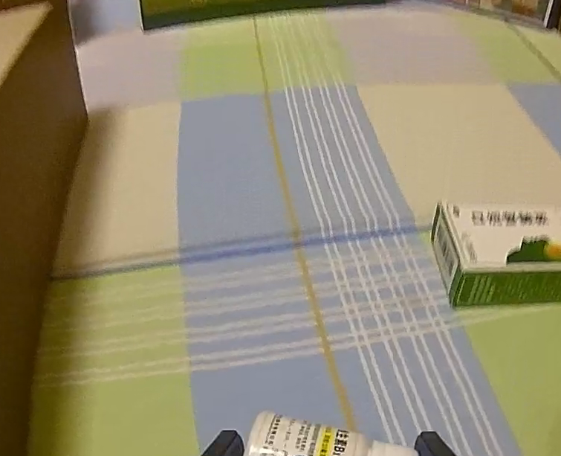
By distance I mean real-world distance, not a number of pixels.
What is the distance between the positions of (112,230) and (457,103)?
28.4cm

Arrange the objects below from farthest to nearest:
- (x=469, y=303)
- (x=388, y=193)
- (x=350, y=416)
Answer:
1. (x=388, y=193)
2. (x=469, y=303)
3. (x=350, y=416)

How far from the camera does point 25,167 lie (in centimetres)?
26.5

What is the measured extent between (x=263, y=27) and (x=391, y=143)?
0.219 meters

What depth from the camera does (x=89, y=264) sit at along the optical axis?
30.4cm

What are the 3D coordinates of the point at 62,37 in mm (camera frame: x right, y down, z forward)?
(-143, -127, 329)

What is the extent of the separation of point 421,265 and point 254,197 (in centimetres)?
11.0

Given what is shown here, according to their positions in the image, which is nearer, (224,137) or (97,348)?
(97,348)

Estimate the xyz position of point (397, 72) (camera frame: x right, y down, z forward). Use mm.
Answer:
(98, -137, 460)

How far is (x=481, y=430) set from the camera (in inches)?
8.92

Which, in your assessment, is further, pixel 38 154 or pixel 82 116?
pixel 82 116

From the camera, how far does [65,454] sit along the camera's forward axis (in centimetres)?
21.9

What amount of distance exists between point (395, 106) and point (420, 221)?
0.131 m

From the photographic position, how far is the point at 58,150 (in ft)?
1.066

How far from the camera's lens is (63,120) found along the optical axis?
0.337m

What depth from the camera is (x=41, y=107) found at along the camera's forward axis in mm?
291

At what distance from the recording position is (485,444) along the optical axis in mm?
221

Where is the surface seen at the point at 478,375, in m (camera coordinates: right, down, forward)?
(0.096, 0.070, 0.249)

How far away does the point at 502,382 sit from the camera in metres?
0.245

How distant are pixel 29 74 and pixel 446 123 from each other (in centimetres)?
29.2

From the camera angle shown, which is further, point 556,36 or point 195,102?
point 556,36

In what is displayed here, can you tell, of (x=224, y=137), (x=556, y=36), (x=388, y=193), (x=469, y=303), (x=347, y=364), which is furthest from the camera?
(x=556, y=36)

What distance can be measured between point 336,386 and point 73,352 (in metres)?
0.132
